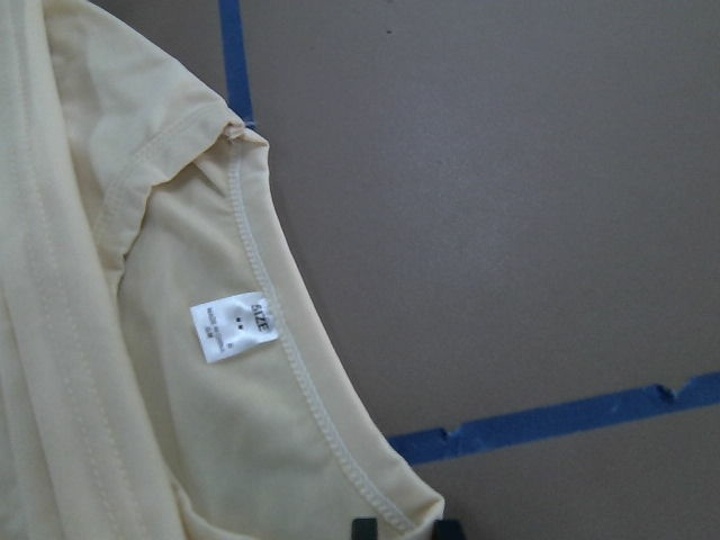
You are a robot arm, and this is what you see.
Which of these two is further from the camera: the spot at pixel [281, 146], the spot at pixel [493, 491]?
spot at pixel [281, 146]
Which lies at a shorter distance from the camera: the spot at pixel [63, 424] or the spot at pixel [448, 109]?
spot at pixel [63, 424]
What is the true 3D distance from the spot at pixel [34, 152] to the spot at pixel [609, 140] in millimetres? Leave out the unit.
234
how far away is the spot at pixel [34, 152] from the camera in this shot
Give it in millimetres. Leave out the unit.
204
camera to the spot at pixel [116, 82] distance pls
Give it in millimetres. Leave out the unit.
228
